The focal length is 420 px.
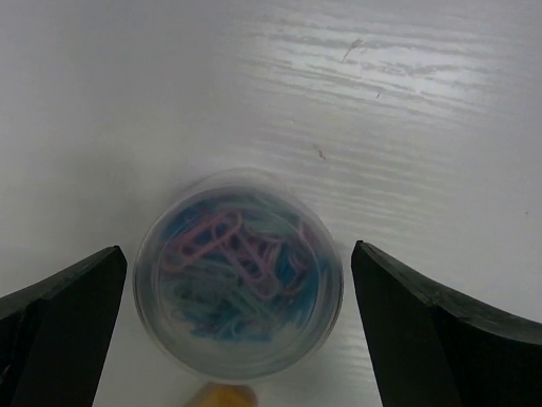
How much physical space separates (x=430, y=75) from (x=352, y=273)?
8.2 centimetres

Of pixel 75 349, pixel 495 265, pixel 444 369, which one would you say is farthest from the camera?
pixel 495 265

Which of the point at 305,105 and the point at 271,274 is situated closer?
the point at 271,274

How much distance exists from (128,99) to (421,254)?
5.19 inches

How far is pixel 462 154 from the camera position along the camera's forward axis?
0.548 ft

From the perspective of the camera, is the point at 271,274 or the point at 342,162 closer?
the point at 271,274

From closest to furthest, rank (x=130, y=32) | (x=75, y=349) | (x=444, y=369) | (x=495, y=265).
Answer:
(x=444, y=369) < (x=75, y=349) < (x=130, y=32) < (x=495, y=265)

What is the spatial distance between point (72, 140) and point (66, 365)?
0.091 metres

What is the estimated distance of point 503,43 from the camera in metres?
0.162

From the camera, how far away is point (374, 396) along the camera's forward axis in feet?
0.592

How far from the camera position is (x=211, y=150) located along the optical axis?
162 millimetres

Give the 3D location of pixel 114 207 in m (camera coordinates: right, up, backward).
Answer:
(-0.063, -0.001, -0.163)

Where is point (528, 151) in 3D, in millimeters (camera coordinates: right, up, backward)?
(102, 21, -168)

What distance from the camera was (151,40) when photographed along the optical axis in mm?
155

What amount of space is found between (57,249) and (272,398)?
110mm

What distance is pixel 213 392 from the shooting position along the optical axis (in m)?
0.171

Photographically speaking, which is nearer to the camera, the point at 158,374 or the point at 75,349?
the point at 75,349

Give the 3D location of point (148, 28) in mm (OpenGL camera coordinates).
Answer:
(-46, 66, -154)

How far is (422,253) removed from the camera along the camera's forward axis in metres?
0.172

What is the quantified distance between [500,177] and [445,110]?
3.5 centimetres

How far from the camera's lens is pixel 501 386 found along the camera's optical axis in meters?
0.062

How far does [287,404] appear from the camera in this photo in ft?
0.588

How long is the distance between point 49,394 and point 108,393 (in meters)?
0.093
